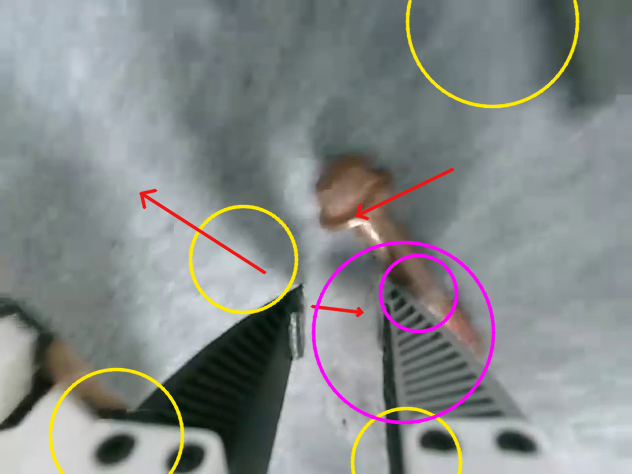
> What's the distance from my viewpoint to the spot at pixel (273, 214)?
Roughly 11.9 centimeters from the viewpoint.
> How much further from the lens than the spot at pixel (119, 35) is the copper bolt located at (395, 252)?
Roughly 2.0 centimeters.
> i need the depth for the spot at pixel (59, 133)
11.2 centimeters.
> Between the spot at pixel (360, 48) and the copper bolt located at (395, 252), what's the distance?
My estimate is 5.2 centimeters.
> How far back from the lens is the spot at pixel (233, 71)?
Maybe 10.4 centimeters.
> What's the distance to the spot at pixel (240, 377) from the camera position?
Around 9.7 centimeters.
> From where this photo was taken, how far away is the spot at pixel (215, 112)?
Roughly 10.8 centimeters from the viewpoint.
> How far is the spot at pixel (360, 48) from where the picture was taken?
It's roughly 10.1 centimeters from the lens.
